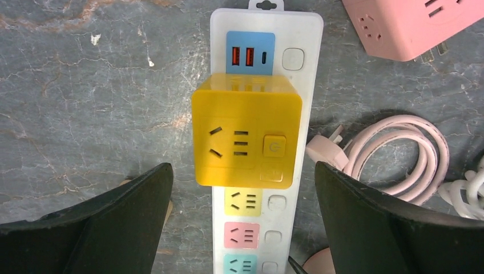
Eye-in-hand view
The approach depth from the fingertips to the white power strip @ (296, 27) is about 3.3 inches.
The yellow cube plug @ (246, 105) lies ahead of the gripper tips, along the gripper axis, by 0.6 inches.
The horizontal offset in the image from the tool tip to the yellow cube plug @ (246, 105) is 0.1 inches to the right.
